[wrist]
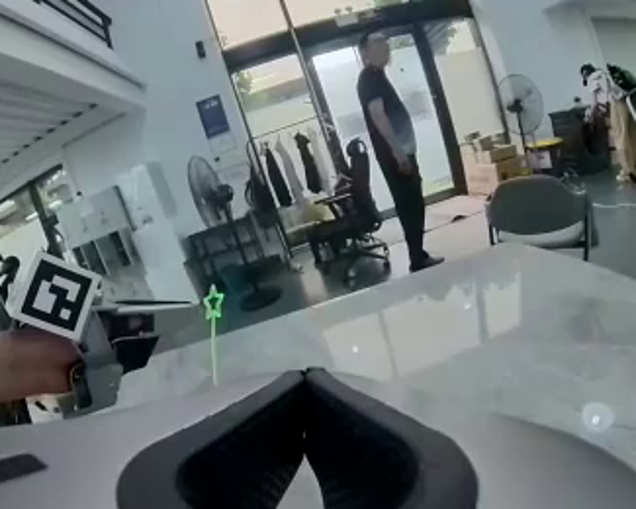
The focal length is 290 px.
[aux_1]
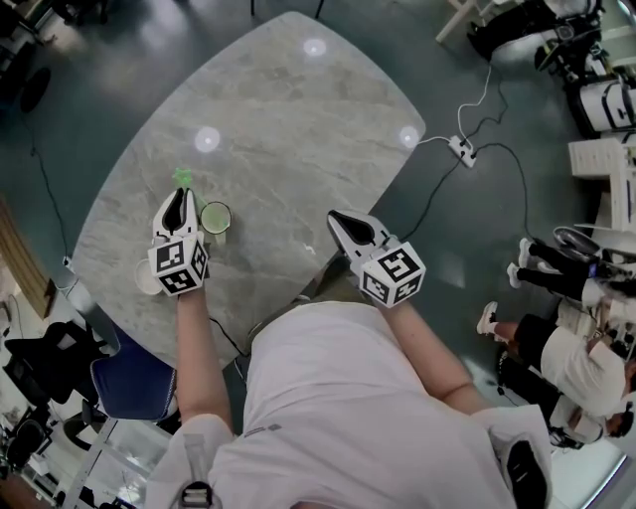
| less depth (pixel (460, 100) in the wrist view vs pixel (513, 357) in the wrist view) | pixel (513, 357) in the wrist view |
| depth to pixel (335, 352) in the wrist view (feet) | 1.7 |
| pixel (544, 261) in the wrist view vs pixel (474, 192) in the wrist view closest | pixel (544, 261) in the wrist view |
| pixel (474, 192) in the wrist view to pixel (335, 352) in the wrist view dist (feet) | 12.4 |
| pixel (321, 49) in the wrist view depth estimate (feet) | 10.4 |
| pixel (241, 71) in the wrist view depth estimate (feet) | 10.2 |
